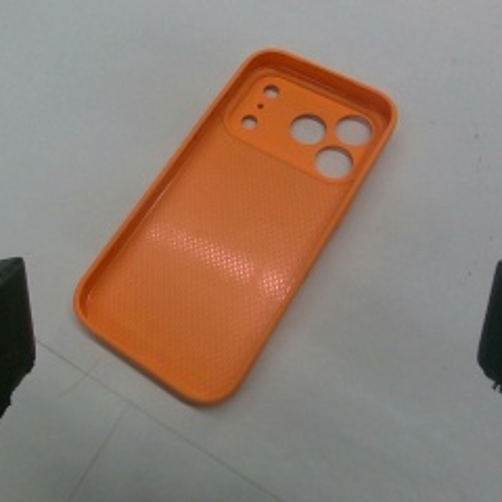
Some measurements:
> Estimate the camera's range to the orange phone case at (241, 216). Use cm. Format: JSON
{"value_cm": 19.8}
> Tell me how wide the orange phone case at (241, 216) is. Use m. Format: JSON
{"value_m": 0.077}
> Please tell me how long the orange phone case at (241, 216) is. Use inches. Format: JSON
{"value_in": 6.2}
